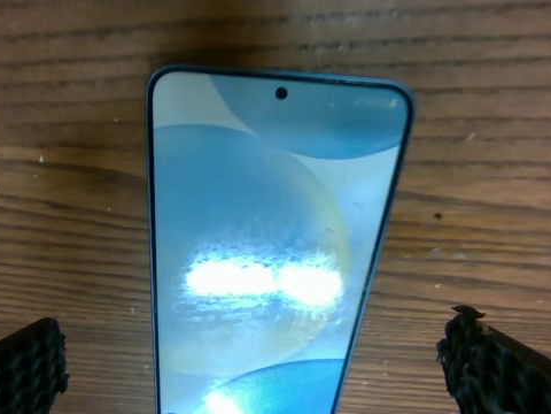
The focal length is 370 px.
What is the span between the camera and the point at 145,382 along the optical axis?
15.8 centimetres

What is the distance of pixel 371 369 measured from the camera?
0.531ft

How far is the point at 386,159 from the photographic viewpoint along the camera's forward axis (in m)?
0.11

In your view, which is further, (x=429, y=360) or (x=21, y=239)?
(x=429, y=360)

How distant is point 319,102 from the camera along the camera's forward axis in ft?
0.34

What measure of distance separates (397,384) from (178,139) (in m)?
0.14

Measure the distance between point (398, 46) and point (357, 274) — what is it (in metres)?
0.07

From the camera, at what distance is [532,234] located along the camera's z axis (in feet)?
0.45

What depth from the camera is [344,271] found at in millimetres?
129

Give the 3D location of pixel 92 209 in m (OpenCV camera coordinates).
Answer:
(-0.063, 0.001, 0.123)

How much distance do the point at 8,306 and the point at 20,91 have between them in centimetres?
8.5

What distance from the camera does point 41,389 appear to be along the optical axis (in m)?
0.08

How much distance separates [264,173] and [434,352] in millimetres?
109

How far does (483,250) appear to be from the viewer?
0.457 feet

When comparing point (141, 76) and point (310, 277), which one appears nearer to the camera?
point (141, 76)

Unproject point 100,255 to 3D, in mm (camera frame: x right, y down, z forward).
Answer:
(-64, 18, 130)

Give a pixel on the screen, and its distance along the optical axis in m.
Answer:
(265,240), 0.122 m

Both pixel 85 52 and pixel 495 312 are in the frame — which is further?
pixel 495 312
